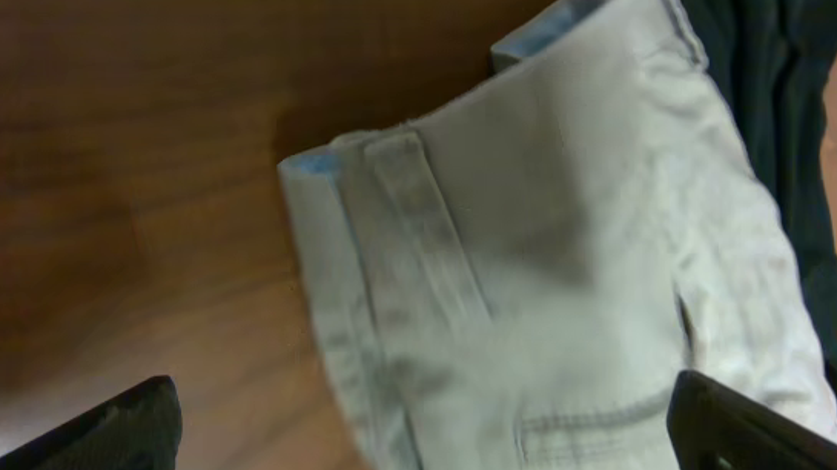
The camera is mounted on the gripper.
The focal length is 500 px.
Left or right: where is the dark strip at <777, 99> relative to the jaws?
right
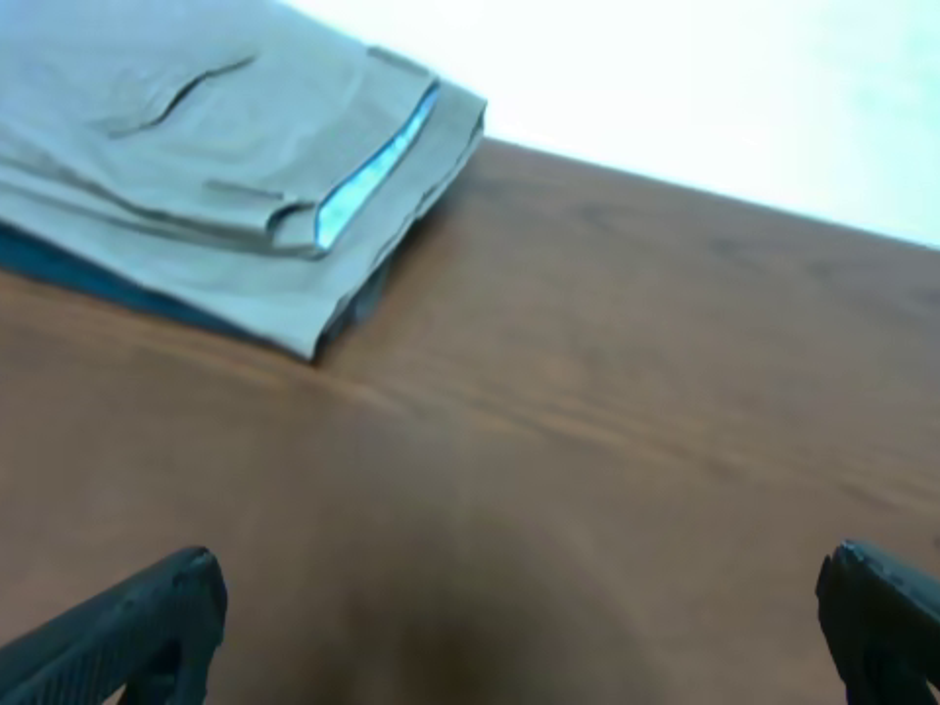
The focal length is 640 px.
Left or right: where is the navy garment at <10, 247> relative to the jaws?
left
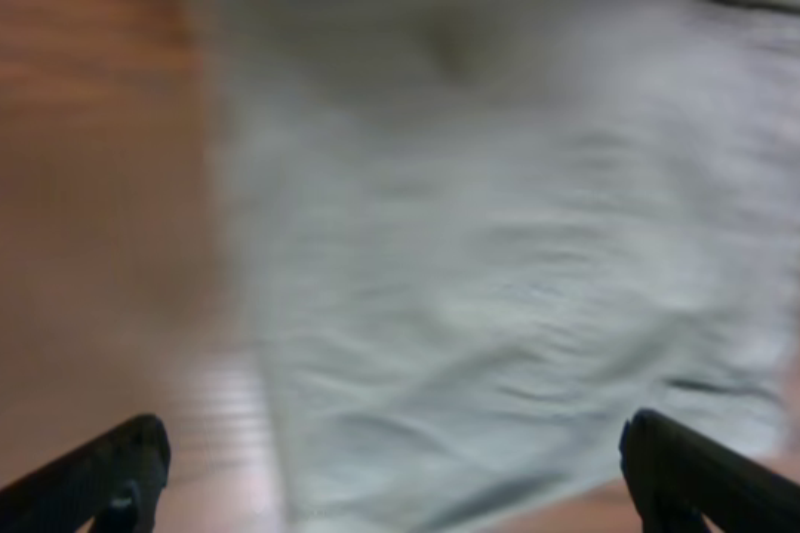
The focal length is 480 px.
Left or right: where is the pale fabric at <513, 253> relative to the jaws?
right
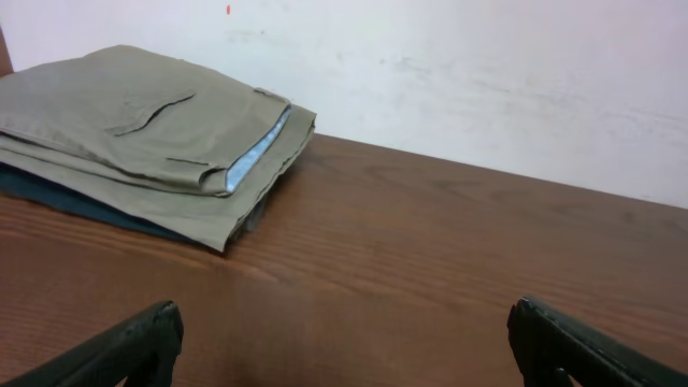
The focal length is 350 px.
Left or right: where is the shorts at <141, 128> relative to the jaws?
left
